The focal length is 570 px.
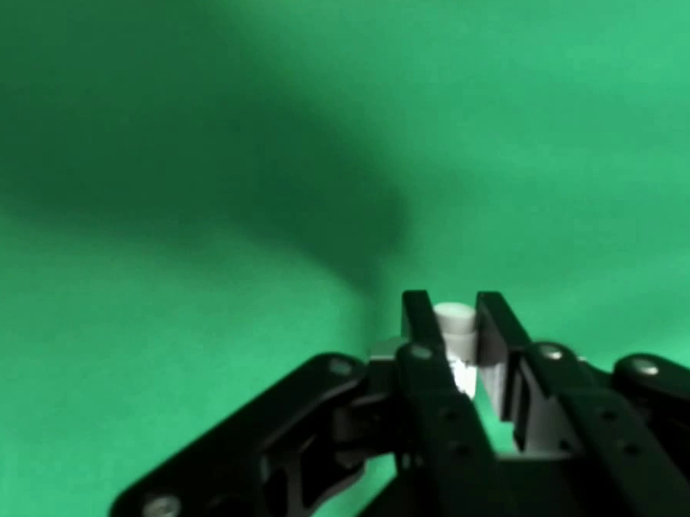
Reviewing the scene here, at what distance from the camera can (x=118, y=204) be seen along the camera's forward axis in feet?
0.567

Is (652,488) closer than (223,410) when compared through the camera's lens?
Yes

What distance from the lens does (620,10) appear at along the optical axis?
219 millimetres

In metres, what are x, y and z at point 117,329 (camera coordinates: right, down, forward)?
(-0.073, 0.023, 0.183)

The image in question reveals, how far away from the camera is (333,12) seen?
0.181m

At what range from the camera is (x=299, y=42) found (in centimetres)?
17.9

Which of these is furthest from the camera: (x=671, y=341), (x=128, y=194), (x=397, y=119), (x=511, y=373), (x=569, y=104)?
(x=671, y=341)

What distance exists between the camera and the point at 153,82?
0.167m

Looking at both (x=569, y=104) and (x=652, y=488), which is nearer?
(x=652, y=488)

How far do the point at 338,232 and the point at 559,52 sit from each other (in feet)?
0.358

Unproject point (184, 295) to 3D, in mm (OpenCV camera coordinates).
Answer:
(-53, 12, 188)

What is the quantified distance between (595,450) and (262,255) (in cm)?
12.9

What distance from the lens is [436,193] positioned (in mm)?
211

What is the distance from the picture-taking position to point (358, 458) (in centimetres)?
12.2

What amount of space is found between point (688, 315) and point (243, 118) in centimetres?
24.0

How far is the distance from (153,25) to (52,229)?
0.066 metres

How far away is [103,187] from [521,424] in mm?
133

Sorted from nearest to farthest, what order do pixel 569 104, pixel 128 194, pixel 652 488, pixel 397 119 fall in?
pixel 652 488
pixel 128 194
pixel 397 119
pixel 569 104

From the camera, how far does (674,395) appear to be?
0.359 ft

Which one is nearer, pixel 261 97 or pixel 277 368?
pixel 261 97

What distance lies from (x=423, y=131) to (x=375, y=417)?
0.116 m

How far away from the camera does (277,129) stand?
18.4cm

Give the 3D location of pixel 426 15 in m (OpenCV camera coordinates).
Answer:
(0.028, -0.082, 0.192)
